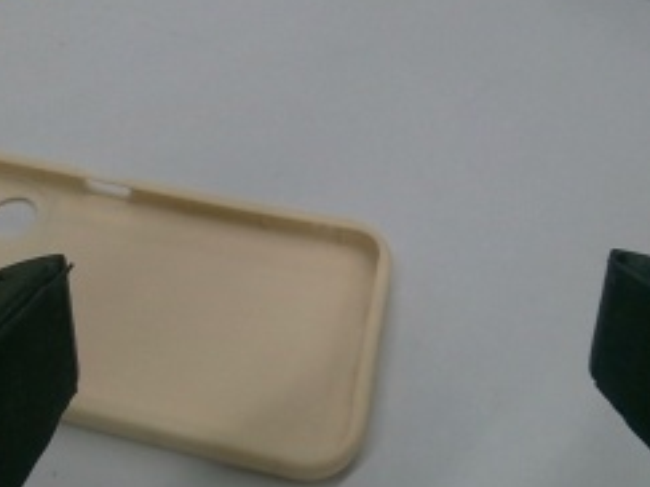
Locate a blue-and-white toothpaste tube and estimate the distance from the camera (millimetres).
Blue-and-white toothpaste tube not visible
For this image, determine the depth of the beige phone case near (108, 295). In millimetres, please. Just the number.
175
Looking at this photo, what's the depth of the spot at (333, 89)? In millimetres, please. Just the number.
247
